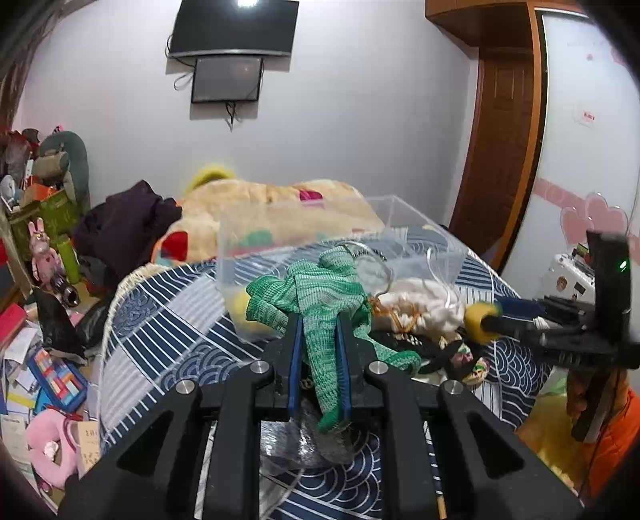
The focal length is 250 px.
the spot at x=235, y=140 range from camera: 1.32 m
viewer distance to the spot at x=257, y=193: 0.76 m
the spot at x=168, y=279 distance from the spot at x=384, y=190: 1.86 m
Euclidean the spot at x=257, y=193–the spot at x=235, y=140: 0.81 m
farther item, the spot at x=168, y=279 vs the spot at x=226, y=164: the spot at x=226, y=164
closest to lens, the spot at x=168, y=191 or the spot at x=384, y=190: the spot at x=168, y=191
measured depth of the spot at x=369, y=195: 1.87 m
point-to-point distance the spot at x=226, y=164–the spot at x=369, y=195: 1.10 m
